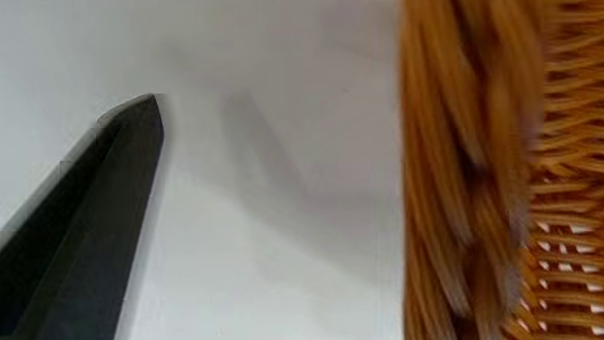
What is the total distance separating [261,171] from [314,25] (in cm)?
4.6

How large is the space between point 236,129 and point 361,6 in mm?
46

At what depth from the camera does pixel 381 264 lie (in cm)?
21.6

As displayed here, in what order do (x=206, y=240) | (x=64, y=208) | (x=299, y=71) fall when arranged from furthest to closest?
1. (x=206, y=240)
2. (x=299, y=71)
3. (x=64, y=208)

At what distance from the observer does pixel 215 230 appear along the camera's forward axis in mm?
202

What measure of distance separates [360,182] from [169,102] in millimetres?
56

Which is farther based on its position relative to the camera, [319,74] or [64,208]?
[319,74]

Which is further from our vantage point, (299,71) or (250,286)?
(250,286)

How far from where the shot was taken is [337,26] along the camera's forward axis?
165 mm

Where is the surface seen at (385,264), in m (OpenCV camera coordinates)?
(0.027, 0.029, 0.216)

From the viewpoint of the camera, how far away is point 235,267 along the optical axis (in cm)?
21.2

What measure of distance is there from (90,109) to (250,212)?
0.051 m

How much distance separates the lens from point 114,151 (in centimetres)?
10.5

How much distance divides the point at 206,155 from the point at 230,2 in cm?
4.4

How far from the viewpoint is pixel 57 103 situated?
17.3 cm

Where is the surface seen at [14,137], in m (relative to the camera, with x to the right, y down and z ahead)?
(-0.069, -0.008, 0.178)

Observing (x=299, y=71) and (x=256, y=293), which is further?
(x=256, y=293)

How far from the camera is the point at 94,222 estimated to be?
3.69 inches

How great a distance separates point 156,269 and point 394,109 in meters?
0.085

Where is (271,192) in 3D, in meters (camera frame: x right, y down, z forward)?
(-0.008, 0.006, 0.195)

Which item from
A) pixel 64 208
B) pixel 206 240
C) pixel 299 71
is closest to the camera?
pixel 64 208

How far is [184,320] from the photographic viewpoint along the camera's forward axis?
0.736 ft

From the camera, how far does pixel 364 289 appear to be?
223 mm
